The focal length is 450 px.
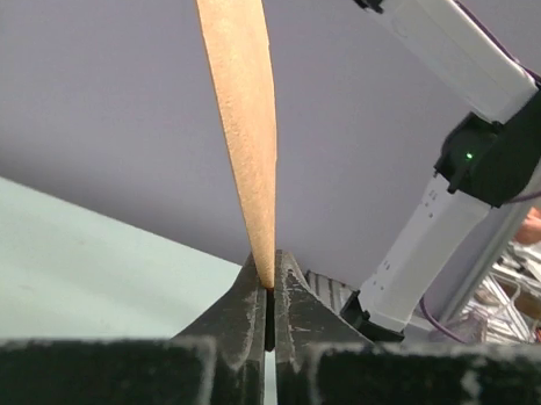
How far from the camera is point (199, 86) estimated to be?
2.653 ft

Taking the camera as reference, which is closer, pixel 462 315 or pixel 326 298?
pixel 326 298

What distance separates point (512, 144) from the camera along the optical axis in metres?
0.45

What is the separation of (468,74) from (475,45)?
1.05 inches

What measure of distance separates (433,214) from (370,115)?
34.5 centimetres

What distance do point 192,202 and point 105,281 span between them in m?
0.26

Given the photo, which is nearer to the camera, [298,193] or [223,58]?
[223,58]

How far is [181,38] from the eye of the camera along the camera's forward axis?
0.78 m

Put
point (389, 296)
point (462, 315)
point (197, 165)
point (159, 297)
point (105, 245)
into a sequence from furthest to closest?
point (462, 315) > point (197, 165) > point (105, 245) > point (159, 297) > point (389, 296)

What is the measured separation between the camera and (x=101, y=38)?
2.586 ft

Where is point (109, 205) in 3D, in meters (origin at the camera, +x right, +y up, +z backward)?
(-0.317, -0.007, -0.899)

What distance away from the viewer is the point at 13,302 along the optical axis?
574 millimetres

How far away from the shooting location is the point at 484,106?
0.44 meters

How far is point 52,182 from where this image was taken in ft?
2.92

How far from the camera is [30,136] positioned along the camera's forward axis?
2.816 ft

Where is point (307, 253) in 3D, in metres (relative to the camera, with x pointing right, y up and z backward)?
(0.074, -0.103, -0.917)

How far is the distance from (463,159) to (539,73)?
42.0cm

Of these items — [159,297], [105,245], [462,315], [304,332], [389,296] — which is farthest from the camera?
[462,315]

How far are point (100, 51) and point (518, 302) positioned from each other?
40.59 inches

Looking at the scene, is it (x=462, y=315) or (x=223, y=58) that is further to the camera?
(x=462, y=315)

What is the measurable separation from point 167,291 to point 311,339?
66.1 cm

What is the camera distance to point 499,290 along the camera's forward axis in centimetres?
122.9

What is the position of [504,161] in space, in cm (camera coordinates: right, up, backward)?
(23.9, 4.2, -45.7)
